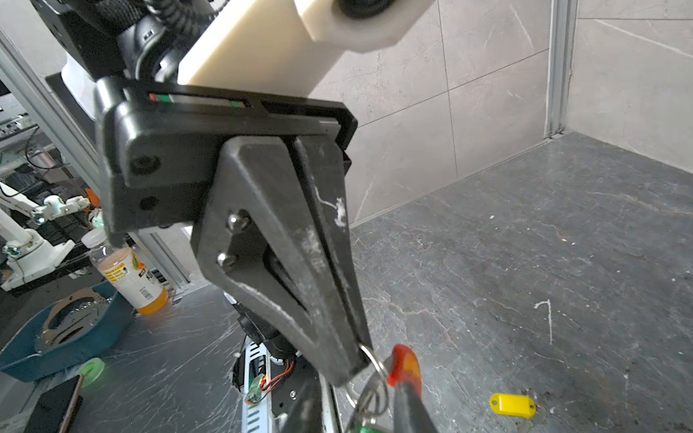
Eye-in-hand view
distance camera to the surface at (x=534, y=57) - 74.3cm
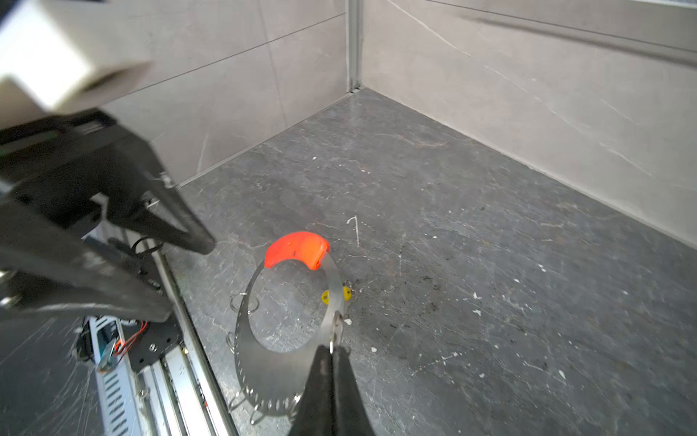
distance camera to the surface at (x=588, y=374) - 32.1cm
